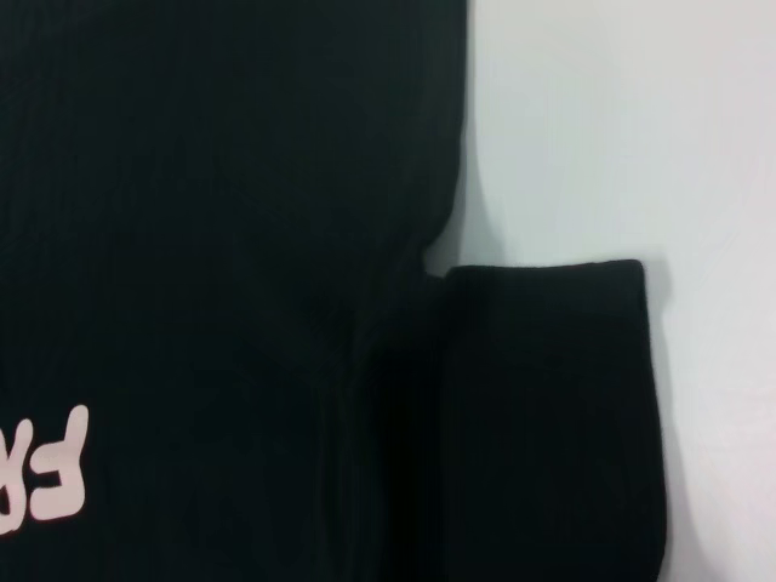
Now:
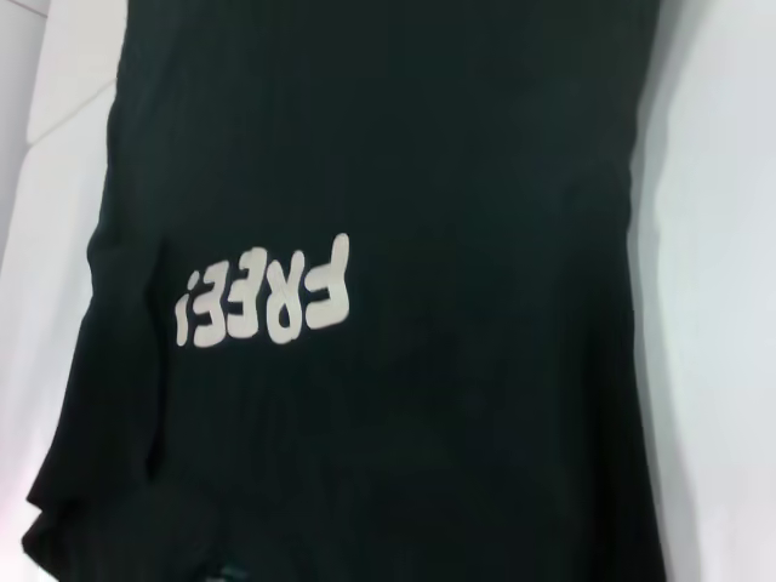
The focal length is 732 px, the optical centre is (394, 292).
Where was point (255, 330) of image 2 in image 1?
out of view
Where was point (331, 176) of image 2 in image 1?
[71, 333]
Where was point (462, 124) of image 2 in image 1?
[224, 296]
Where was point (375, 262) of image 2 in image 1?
[118, 445]
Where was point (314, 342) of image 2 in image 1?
[41, 536]
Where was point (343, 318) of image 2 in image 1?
[77, 509]
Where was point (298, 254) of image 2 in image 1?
[26, 423]
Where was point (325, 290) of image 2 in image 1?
[56, 473]
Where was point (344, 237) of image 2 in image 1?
[83, 410]
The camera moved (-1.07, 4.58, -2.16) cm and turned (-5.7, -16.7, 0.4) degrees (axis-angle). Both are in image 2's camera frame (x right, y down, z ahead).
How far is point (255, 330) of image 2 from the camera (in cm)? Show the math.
Match in image 1: out of view, so can't triangulate
Depth by eye ≈ 41.6 cm
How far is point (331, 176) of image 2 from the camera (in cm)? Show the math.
Match in image 1: (71, 333)
Lens distortion: small
With the camera's turn undone = (71, 333) rotated by (5.7, 16.7, -0.4) degrees = (303, 261)
Shift in y = 261 − 176 = 85 px
Pixels from centre = 261 − 292 = -31 px
Depth = (focal length × move down − pixels from centre × move ahead) ÷ shift = (732 × 4.58 − (-31) × (-2.16)) ÷ 85 = (3352.56 − 66.96) ÷ 85 = 3285.6 ÷ 85 = 38.7 cm
